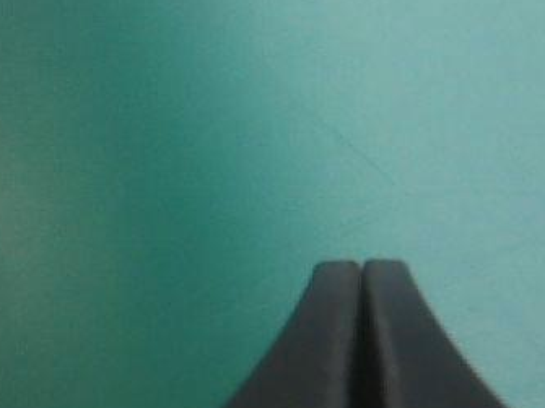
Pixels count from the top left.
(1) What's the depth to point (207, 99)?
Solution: 52.8cm
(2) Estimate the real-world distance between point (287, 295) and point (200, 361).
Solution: 5.9cm
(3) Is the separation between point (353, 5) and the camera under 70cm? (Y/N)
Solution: Y
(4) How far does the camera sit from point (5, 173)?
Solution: 53.1cm
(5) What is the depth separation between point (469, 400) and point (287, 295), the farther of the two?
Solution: 39.2cm
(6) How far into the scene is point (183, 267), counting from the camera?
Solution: 48.9cm
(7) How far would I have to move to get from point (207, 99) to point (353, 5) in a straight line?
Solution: 11.9cm
